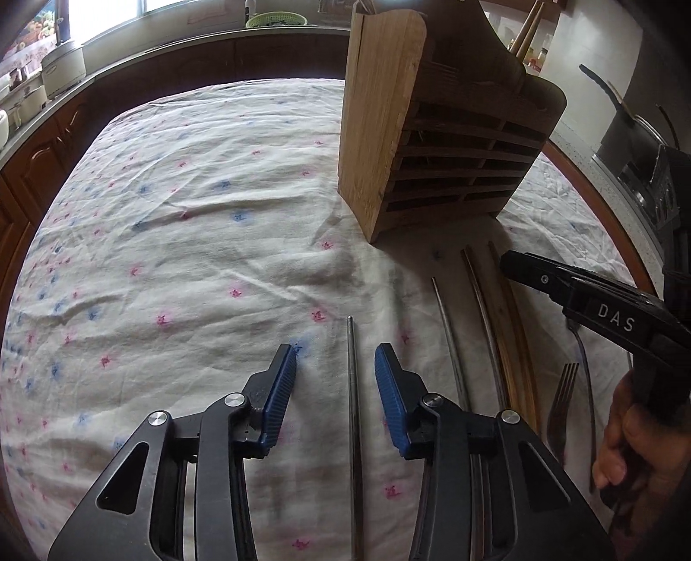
distance from camera to pixel x=341, y=299? Answer: 14.4 centimetres
What is the depth separation between the steel chopstick at pixel x=352, y=389 and pixel x=344, y=146, the farther of the two? Answer: 4.2 centimetres
Please give distance of the steel chopstick at pixel x=352, y=389 from pixel x=344, y=146. Answer: 14.8 centimetres
I want the one farther from the camera, pixel x=372, y=74 or pixel x=232, y=187. Answer: pixel x=232, y=187
Is it the case that pixel x=404, y=210 is closer to the camera than pixel x=198, y=402? True or false? Answer: false
is pixel x=182, y=347 closer than 6 centimetres to the camera
True or false? Answer: false
